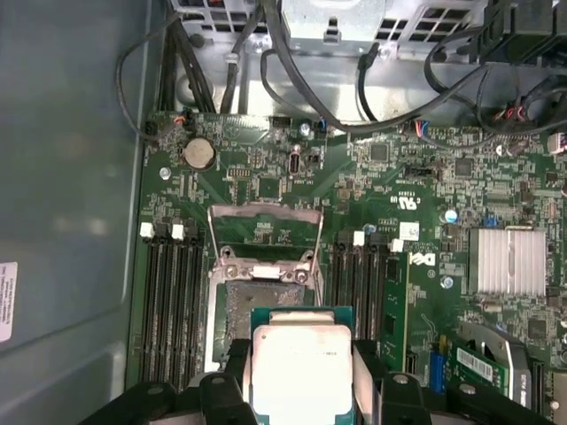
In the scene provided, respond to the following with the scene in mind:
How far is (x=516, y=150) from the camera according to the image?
0.776ft

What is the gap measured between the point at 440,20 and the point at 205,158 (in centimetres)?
17.9

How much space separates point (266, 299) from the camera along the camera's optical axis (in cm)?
23.2

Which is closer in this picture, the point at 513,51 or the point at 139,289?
the point at 513,51

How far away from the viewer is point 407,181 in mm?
240

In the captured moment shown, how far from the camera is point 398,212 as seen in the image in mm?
238

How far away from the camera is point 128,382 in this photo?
0.761 ft

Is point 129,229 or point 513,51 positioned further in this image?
point 129,229

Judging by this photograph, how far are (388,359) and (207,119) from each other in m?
0.197

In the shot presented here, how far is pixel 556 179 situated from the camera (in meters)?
0.235

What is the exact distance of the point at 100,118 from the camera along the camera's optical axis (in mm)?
190

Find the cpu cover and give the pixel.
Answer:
(264, 210)

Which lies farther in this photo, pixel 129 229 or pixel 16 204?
pixel 129 229

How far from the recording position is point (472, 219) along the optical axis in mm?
237

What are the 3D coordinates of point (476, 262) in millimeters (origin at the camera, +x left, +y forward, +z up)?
(-126, 225, -30)

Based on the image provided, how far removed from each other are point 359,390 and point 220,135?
0.591 feet

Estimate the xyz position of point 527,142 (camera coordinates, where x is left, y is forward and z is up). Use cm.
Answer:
(-16.9, 23.9, 5.1)

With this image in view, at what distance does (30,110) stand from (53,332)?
99 mm
